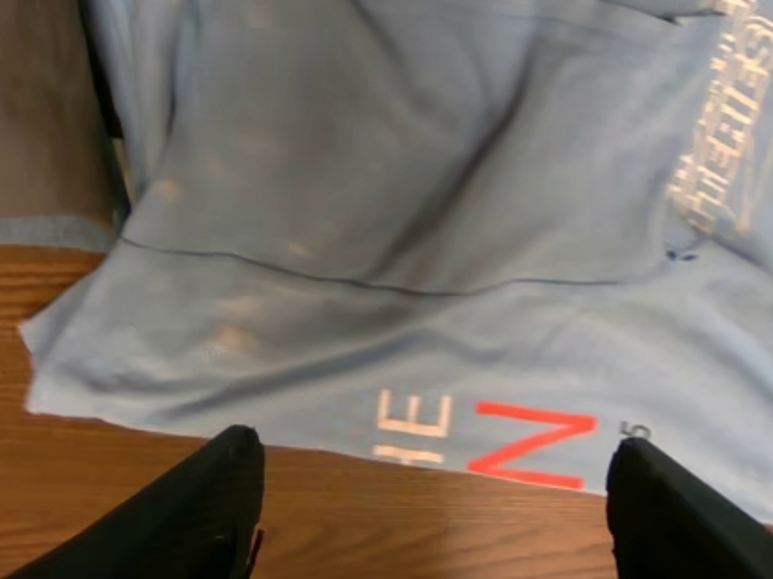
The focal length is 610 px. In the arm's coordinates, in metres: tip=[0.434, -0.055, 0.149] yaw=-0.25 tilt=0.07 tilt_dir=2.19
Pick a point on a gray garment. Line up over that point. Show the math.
Gray garment: pixel (498, 226)
Spot straight below the gripper: (459, 174)
Offset right in the image ≈ 0.016 m
Offset up in the image ≈ -0.022 m
Image right, in the arm's axes = (cos(yaw), sin(yaw)) = (cos(-0.25), sin(-0.25)) = (0.969, -0.247)
Image up, in the arm's axes = (-sin(yaw), cos(yaw)) = (0.247, 0.969)
Move = offset right × image right + offset up × image up = 0.016 × (0.969, -0.247) + (-0.022) × (0.247, 0.969) = (0.010, -0.025) m
New position = tip + move = (0.434, -0.055) + (0.010, -0.025) = (0.444, -0.080) m
Length of the move = √(0.010² + (-0.025)²) = 0.027 m
Lined up before moving (within 0.02 m)? 0.027 ≥ 0.02, so no
